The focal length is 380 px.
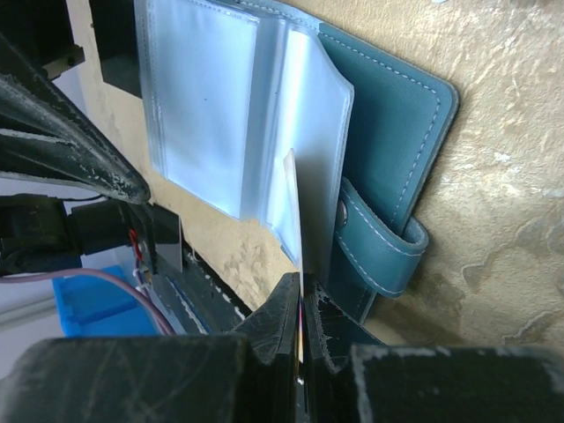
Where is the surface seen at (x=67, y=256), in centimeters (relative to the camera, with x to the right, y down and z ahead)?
(-24.2, 5.1, 44.6)

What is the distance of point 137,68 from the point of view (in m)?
0.203

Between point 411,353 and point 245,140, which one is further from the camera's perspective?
point 245,140

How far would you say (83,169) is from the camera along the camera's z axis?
16.9cm

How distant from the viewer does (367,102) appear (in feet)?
0.383

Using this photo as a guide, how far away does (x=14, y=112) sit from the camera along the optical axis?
159 millimetres

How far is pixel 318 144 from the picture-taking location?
0.133m

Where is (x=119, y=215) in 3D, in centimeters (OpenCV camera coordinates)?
(-19.9, 0.5, 48.4)

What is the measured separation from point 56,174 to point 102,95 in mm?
389

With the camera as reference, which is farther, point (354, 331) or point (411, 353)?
point (354, 331)

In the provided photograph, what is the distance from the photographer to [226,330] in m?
0.304

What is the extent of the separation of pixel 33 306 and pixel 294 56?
803mm

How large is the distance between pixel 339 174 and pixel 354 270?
3.4cm

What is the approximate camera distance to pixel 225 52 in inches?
5.82

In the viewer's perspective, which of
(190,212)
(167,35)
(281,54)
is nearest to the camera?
(281,54)

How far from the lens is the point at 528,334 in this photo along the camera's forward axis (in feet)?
0.306

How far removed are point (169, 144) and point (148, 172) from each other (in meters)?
0.230

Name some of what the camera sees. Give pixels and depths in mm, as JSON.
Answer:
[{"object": "card holder", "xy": [394, 115], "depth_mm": 109}]
